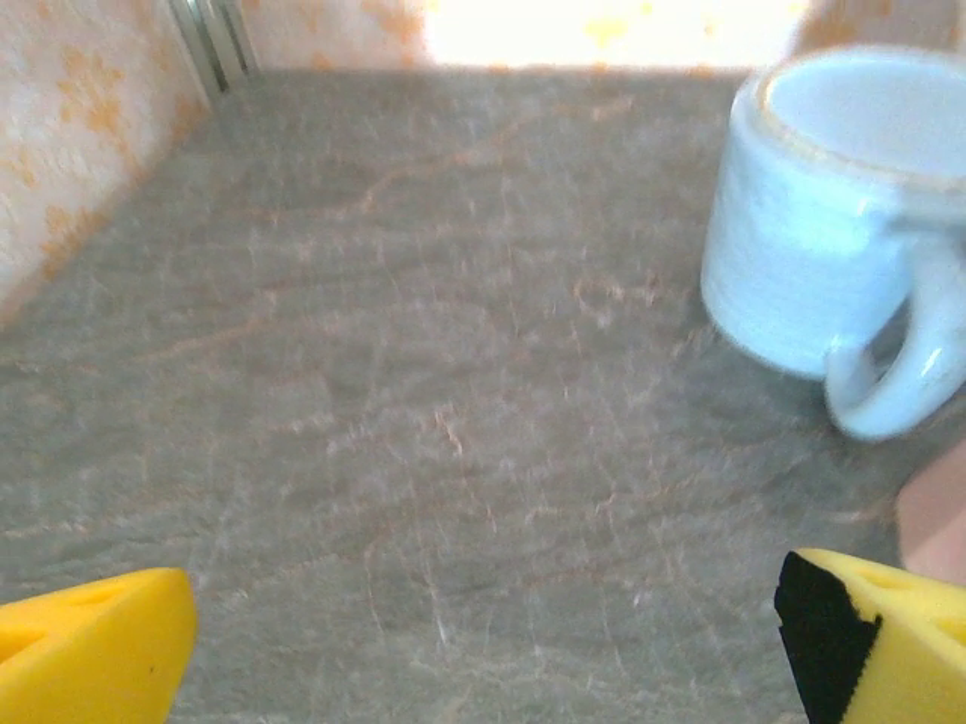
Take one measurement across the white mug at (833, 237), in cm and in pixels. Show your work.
Physical span ≈ 13.5 cm
Endpoints: (833, 50), (833, 420)
Apparent span = 420 - 50 = 370 px
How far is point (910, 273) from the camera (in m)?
0.173
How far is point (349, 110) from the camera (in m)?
0.399
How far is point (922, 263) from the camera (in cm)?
16.9
